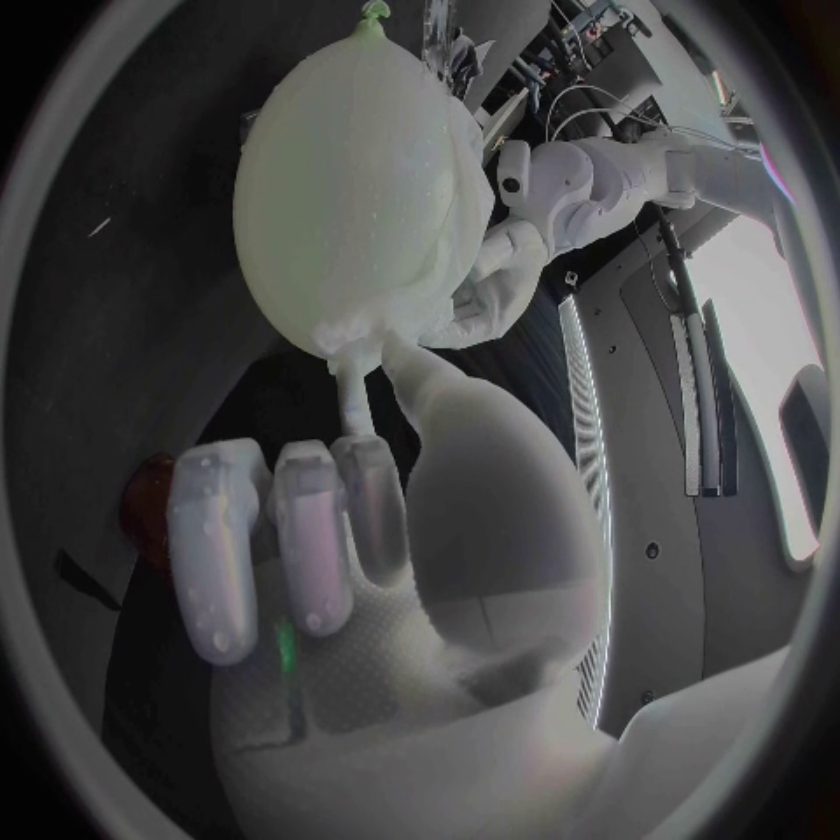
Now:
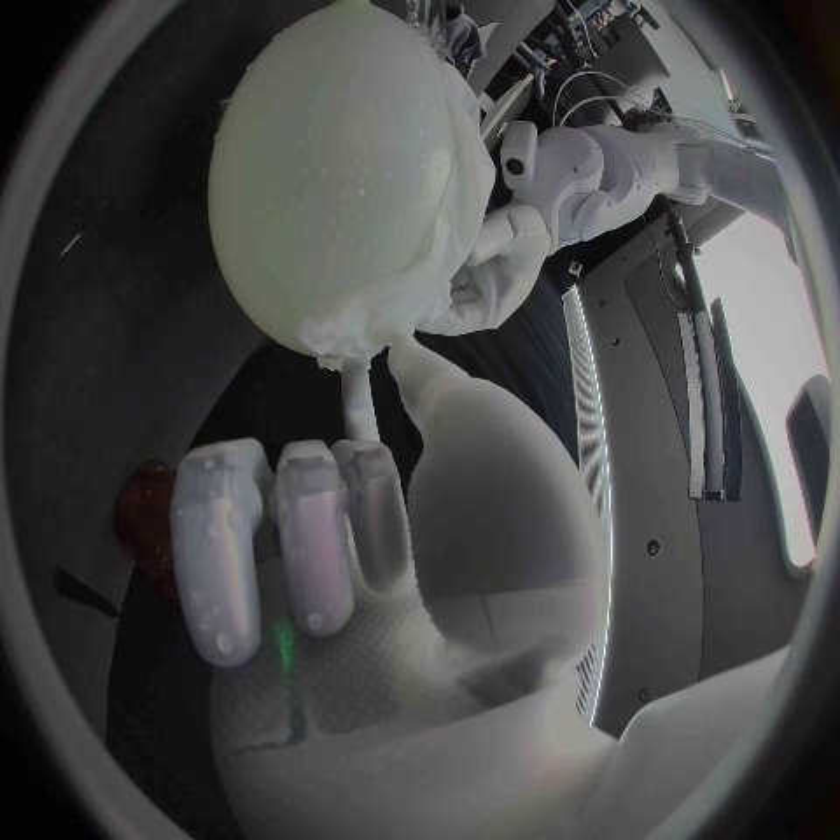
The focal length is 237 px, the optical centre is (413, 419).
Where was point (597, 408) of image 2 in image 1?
[594, 412]
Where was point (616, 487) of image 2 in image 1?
[614, 490]
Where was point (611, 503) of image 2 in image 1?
[609, 507]
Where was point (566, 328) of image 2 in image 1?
[562, 337]
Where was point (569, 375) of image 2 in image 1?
[566, 382]
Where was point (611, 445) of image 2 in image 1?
[609, 450]
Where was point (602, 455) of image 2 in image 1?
[601, 464]
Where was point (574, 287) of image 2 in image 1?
[570, 297]
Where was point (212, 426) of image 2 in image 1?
[220, 422]
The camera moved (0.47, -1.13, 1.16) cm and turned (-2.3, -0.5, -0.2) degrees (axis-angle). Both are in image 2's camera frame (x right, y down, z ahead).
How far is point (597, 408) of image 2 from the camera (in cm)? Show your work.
Same point in image 1: (594, 412)
Lens distortion: too large to triangulate
Depth by eye ≈ 144.9 cm
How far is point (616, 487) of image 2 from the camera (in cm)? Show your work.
Same point in image 1: (614, 490)
Lens distortion: too large to triangulate
Depth by eye ≈ 112.0 cm
